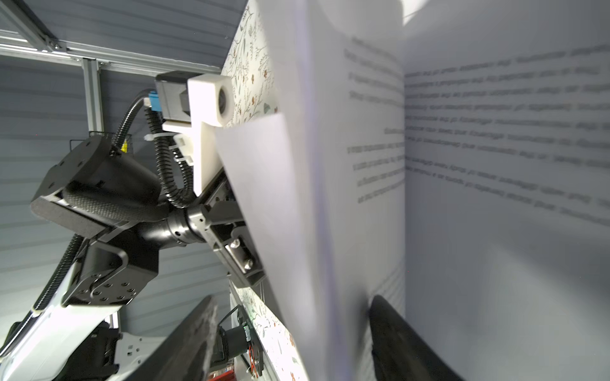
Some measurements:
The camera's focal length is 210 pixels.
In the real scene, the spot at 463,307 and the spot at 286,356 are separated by three hundred forty-eight millimetres, point to point.
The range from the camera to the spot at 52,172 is one hundred eighty-two millimetres.
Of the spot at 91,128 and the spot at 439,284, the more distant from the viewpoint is the spot at 91,128.
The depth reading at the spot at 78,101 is six hundred forty-two millimetres.
